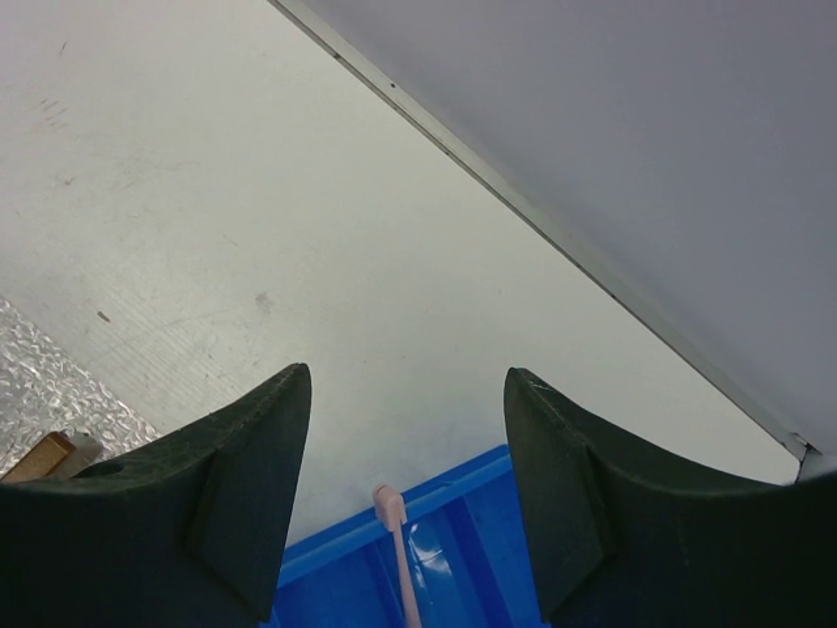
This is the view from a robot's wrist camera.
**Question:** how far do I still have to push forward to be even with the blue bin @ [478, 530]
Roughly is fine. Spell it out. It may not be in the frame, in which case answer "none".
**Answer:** sixty millimetres

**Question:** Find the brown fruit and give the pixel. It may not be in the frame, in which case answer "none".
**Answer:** none

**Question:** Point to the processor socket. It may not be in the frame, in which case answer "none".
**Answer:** none

